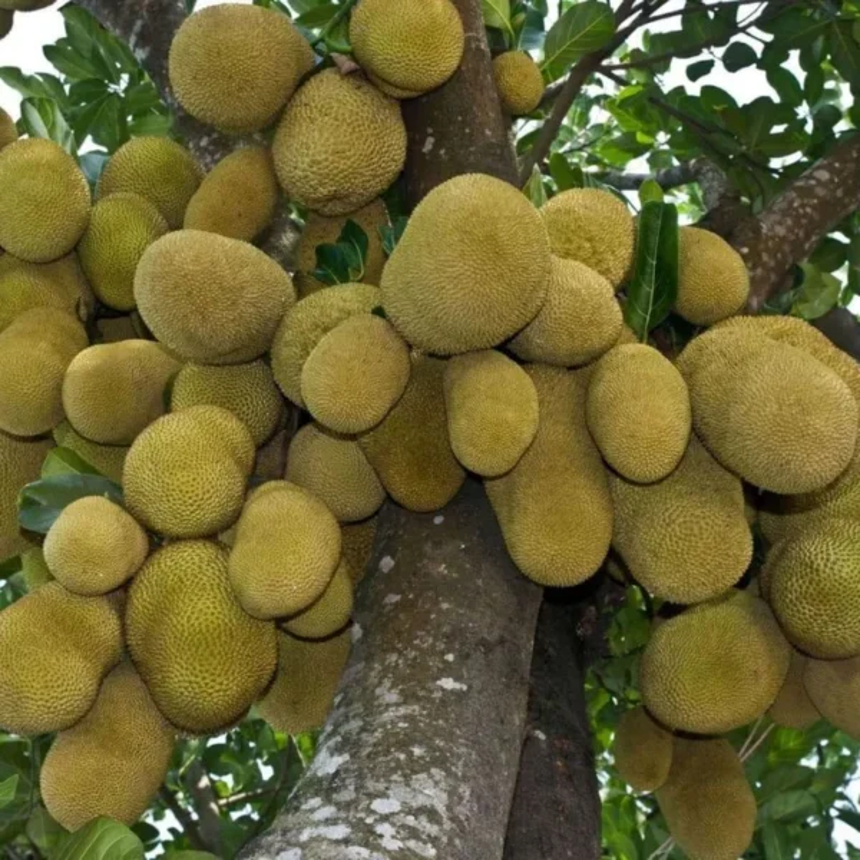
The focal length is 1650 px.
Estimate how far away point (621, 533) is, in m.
3.080
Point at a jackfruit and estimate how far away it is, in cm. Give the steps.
Position in the image: (556, 488)
Endpoints: (553, 585), (559, 370)
Apparent size = sqrt((559 - 553)**2 + (585 - 370)**2) = 215 px
Physical size ~ 39.0 cm
Distance = focal length * physical size / apparent size = 1650 * 39.0 / 215 = 299.3 cm
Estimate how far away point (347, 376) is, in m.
2.948
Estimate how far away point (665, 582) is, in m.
3.002
